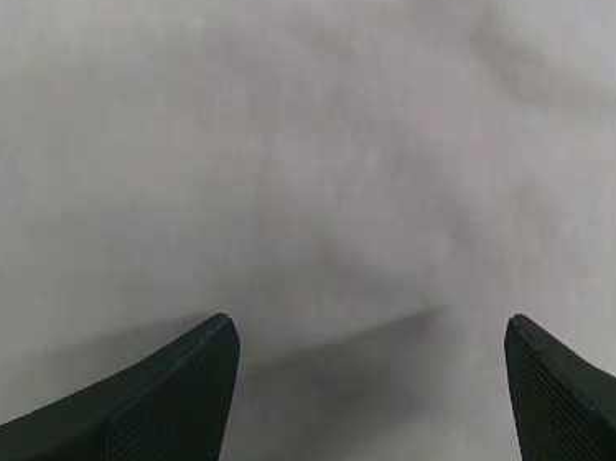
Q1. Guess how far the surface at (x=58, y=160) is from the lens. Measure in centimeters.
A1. 14.6

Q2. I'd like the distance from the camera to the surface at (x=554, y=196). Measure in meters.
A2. 0.163

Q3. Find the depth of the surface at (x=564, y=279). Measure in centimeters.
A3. 16.5

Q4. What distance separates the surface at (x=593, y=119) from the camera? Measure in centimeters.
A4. 16.3

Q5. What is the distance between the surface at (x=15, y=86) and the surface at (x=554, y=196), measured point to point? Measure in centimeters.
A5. 12.8

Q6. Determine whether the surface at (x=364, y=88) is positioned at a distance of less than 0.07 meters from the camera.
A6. no

